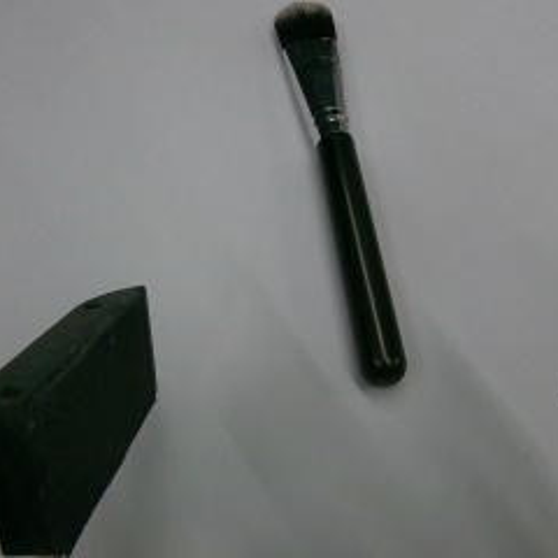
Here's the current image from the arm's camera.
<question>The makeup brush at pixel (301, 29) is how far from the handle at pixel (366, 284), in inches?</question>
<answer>3.9</answer>
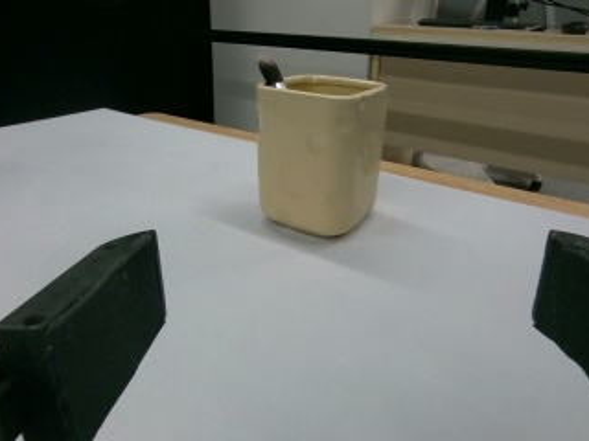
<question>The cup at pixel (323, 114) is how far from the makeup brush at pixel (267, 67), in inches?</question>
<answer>2.6</answer>
